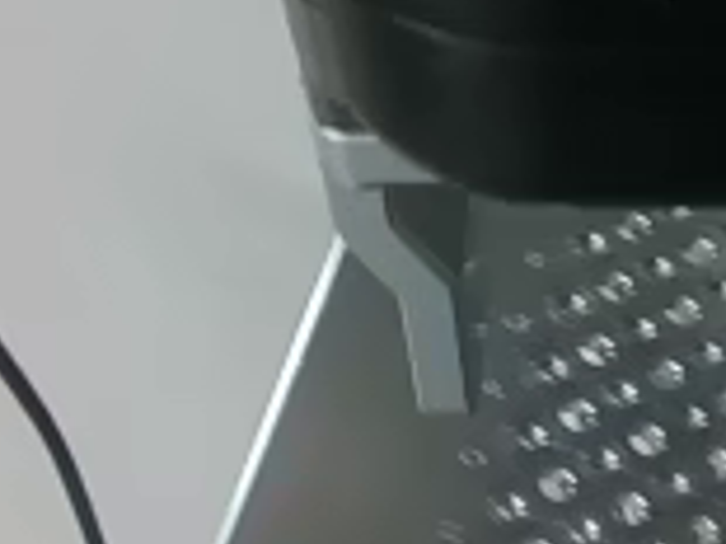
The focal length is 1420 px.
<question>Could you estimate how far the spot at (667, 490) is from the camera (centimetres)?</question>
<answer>36.4 centimetres from the camera.</answer>
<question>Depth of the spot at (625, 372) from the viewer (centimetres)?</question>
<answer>That's 37.5 centimetres.</answer>
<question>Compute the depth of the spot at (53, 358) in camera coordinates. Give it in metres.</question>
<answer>Somewhere near 0.361 metres.</answer>
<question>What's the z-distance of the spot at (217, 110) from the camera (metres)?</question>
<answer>Estimated at 0.394 metres.</answer>
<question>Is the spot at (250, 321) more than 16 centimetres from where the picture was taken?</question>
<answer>Yes.</answer>
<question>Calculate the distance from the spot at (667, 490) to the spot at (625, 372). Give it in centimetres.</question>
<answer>The distance is about 3.4 centimetres.</answer>
